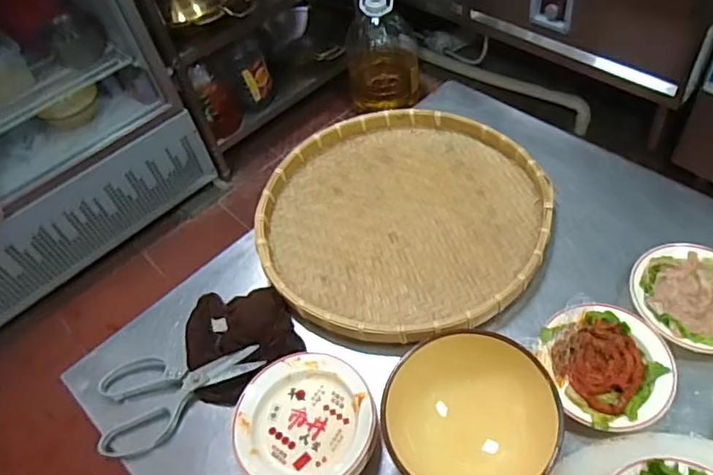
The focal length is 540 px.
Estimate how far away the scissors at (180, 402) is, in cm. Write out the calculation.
Edges: (98, 439), (265, 363)
True size across the view ≈ 22.9 cm
Size in pixels = √((265 − 98)² + (439 − 363)²) = 183 px
Distance = focal length × true size ÷ size in pixels = 540 × 22.9 ÷ 183 = 67.6 cm
